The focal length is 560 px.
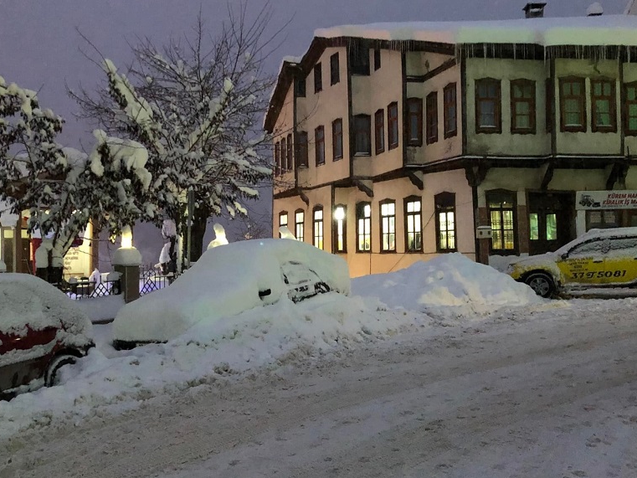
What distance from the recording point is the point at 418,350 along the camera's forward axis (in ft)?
30.8

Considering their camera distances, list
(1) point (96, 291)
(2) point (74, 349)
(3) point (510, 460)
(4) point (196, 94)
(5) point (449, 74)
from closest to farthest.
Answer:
1. (3) point (510, 460)
2. (2) point (74, 349)
3. (1) point (96, 291)
4. (4) point (196, 94)
5. (5) point (449, 74)

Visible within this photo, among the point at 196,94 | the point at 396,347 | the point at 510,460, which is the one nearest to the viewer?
the point at 510,460

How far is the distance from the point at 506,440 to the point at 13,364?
18.1 feet

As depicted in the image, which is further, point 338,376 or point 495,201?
point 495,201

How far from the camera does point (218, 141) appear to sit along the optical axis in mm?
17856

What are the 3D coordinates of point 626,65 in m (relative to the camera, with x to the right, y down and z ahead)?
(11.52, -6.50, 21.37)

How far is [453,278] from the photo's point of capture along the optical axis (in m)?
15.0

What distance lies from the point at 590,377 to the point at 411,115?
16901 millimetres

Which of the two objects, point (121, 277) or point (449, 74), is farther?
point (449, 74)

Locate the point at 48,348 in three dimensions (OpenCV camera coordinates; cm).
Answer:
(-349, 142, 716)

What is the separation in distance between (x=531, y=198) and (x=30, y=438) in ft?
64.5

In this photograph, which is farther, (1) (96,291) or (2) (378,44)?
(2) (378,44)

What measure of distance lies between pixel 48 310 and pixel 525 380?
631cm

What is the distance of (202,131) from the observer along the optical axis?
16146 millimetres

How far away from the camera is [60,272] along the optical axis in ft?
50.4

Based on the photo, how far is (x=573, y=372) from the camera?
7.78 meters

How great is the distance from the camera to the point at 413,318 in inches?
471

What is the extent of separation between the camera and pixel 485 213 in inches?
816

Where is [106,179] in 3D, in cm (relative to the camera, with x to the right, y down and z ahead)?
(-533, -150, 1393)

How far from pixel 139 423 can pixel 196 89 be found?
13.7 meters

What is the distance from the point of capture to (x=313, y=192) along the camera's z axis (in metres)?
29.0

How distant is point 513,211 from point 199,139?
39.0ft
